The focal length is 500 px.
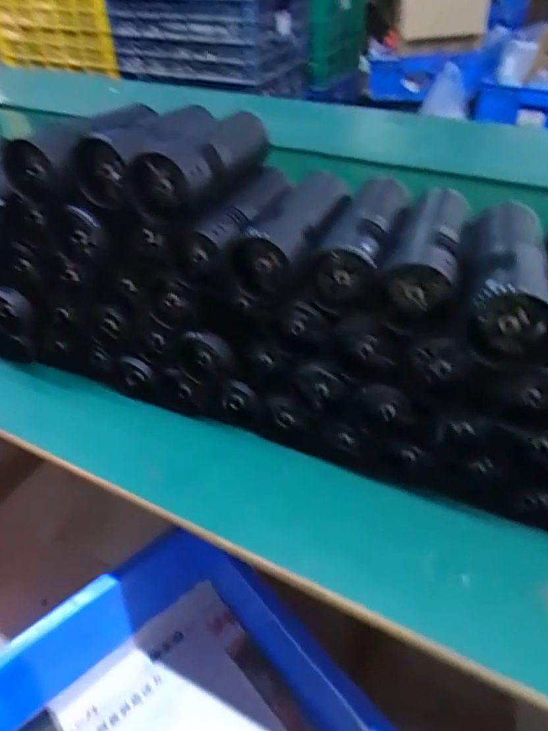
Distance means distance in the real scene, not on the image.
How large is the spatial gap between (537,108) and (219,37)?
121.1 cm

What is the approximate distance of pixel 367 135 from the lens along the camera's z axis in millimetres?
1366

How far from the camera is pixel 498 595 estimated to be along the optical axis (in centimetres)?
37.6

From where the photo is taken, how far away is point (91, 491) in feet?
4.208

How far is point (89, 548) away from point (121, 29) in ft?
6.418

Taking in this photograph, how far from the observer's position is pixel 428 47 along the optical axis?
199.5 centimetres

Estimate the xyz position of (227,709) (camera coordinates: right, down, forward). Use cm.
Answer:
(-5.7, 42.4, 61.7)

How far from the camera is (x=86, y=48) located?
205.5 centimetres

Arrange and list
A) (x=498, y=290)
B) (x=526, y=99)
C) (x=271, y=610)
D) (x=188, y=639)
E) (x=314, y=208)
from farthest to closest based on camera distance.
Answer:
(x=526, y=99) → (x=188, y=639) → (x=271, y=610) → (x=314, y=208) → (x=498, y=290)

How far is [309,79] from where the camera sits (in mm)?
2415

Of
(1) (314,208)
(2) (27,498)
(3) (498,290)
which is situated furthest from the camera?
(2) (27,498)

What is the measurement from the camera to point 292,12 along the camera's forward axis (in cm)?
197.7

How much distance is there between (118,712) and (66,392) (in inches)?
15.86

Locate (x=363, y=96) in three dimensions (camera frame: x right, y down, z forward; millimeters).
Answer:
(385, -1161, 2161)

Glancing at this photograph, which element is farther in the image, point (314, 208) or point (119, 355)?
point (119, 355)

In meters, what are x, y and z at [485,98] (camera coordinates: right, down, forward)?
(0.801, -1.010, 1.895)

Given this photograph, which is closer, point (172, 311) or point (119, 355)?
point (172, 311)

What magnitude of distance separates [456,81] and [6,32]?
6.422 feet

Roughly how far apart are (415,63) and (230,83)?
2.538 ft

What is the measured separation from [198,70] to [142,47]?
0.838ft

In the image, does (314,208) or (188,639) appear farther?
(188,639)

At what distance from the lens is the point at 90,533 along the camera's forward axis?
4.069ft

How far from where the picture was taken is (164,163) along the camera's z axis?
0.365m
